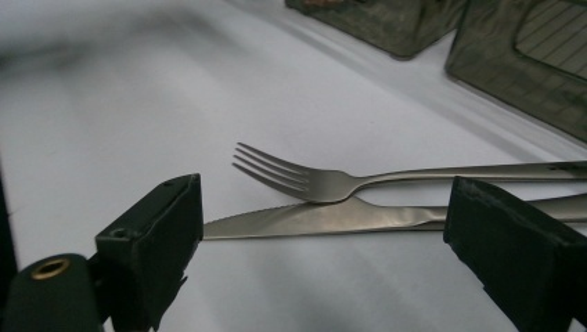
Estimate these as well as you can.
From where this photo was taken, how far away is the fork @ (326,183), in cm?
16 cm

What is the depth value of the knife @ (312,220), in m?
0.15 m

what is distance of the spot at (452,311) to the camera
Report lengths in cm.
12 cm

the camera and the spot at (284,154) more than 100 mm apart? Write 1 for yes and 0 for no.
1

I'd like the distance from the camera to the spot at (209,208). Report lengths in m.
0.16 m

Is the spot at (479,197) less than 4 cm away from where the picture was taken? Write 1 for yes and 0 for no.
0

